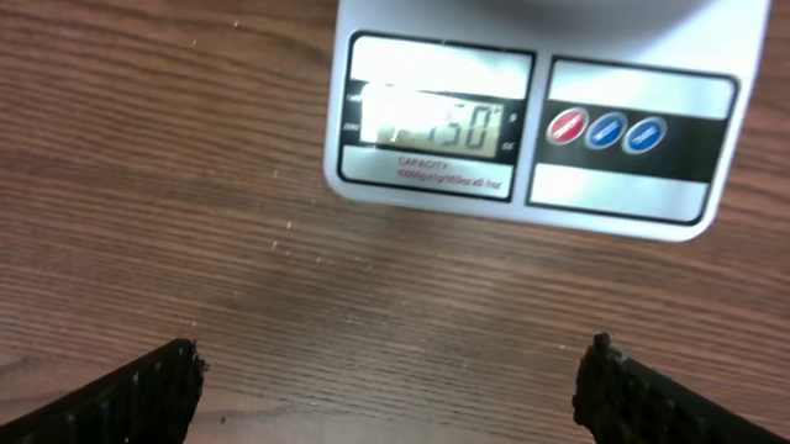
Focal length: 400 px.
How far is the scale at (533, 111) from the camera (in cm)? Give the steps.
True span ≈ 15.2 cm
Edge pixels: (328, 120), (742, 120)
Apparent span = 742 - 328 = 414 px
Distance = focal length × true span / apparent span = 400 × 15.2 / 414 = 14.7 cm
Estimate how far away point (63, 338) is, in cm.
17.8
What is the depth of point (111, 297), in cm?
17.7
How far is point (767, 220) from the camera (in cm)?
16.6
